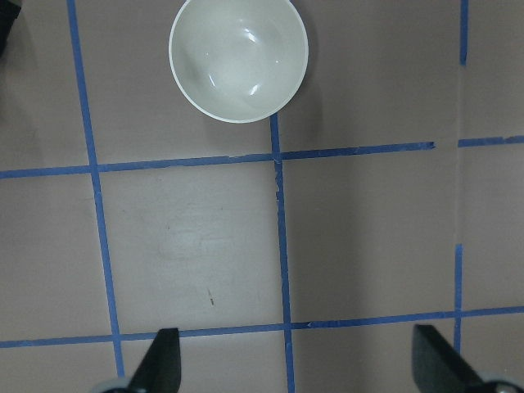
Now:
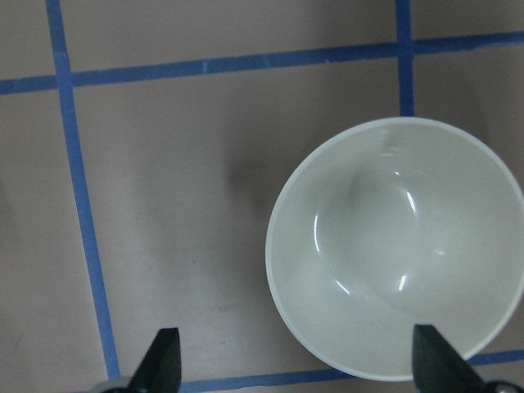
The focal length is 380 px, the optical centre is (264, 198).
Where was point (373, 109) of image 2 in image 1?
out of view
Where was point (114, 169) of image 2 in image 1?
[95, 25]
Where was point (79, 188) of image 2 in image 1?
[75, 36]
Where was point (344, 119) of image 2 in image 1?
out of view
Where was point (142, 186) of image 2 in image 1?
[111, 36]
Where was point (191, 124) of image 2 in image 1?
out of view
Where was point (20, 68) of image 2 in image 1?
out of view
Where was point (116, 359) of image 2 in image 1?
[94, 146]
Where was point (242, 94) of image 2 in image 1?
out of view
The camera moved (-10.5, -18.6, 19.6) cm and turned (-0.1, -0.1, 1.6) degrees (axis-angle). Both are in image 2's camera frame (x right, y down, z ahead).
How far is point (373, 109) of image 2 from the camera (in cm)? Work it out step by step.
In image 1: out of view, so can't triangulate
Estimated depth ≈ 26.5 cm
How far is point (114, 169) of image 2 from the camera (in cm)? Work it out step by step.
In image 1: (95, 25)
Lens distortion: small
Without the rotation = (95, 25) rotated by (0.1, 0.1, -1.6) degrees = (91, 29)
Parallax in y = 29 − 169 = -140 px
Pixels from centre = 29 − 198 = -169 px
Depth = (focal length × move down − pixels from centre × move ahead) ÷ parallax = (380 × (-18.6) − (-169) × 19.6) ÷ (-140) = (-7068 − (-3312.4)) ÷ (-140) = -3755.6 ÷ (-140) = 26.8 cm
